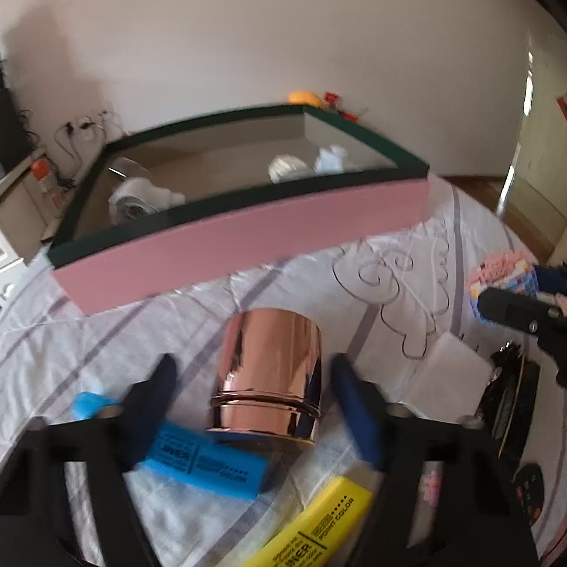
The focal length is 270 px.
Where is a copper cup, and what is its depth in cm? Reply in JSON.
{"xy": [266, 402], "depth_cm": 8.7}
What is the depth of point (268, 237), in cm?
16.8
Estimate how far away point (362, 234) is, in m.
0.188
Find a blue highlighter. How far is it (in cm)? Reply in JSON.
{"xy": [181, 453], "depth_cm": 9.7}
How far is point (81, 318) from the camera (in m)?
0.166
